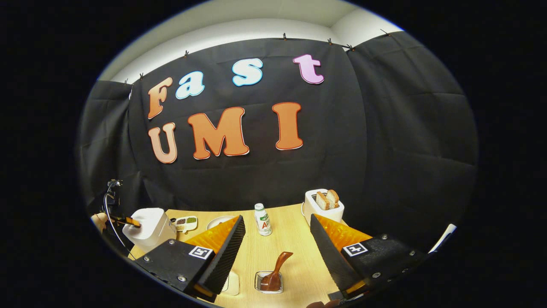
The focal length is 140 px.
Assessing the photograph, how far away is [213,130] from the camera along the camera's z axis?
0.708m

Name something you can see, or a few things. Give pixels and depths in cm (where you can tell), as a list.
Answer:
- white bottle [263, 219]: 49.3 cm
- small square clear dish [261, 275]
- rice cooker [148, 228]
- counter [294, 239]: 46.3 cm
- toaster [329, 215]
- small tray [185, 221]: 58.8 cm

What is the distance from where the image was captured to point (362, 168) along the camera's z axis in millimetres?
825

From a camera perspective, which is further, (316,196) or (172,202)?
(172,202)

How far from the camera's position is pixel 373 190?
693 mm

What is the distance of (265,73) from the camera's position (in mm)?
657

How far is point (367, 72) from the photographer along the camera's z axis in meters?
0.577

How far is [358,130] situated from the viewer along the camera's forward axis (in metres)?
0.773

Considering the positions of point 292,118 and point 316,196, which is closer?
point 316,196

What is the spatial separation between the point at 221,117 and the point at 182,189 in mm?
638

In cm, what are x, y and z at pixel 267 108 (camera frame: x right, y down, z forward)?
(-4.0, -30.6, 71.1)

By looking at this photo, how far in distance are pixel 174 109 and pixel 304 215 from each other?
3.486ft

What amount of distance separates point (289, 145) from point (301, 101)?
0.308 meters

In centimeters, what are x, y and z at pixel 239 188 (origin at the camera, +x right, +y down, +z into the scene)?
(-21.9, 22.2, 80.8)

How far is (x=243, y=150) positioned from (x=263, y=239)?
0.535 m

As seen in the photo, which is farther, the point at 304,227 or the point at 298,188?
the point at 298,188

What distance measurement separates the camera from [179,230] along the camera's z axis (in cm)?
49.6

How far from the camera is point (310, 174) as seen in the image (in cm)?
82.1
